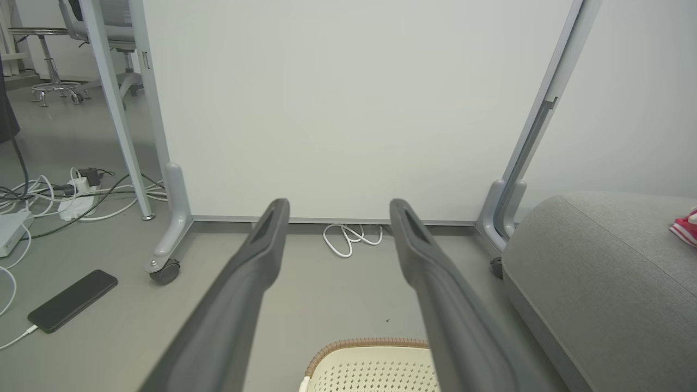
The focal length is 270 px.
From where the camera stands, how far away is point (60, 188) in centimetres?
87.0

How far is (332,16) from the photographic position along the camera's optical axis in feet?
1.859

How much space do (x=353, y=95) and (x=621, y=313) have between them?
63.8 centimetres

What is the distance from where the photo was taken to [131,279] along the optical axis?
25.44 inches

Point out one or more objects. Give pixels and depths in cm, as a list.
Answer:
- power strip [75, 204]: 83.8 cm

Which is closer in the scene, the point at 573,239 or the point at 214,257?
the point at 573,239

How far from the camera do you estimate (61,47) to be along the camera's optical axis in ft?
6.974

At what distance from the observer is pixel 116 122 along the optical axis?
727 millimetres

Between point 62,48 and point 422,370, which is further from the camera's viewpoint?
point 62,48

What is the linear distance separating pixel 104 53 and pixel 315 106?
1.834 ft

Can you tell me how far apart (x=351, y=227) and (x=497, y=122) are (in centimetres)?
53.9

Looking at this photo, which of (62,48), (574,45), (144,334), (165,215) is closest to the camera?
(144,334)

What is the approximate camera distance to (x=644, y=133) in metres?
0.773

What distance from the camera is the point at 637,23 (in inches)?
24.29

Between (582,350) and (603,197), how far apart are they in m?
0.301

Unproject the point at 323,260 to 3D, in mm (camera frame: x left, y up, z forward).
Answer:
(73, -215, 773)

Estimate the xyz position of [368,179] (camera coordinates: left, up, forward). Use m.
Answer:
(-0.058, 0.019, 0.772)

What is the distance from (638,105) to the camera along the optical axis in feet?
2.383
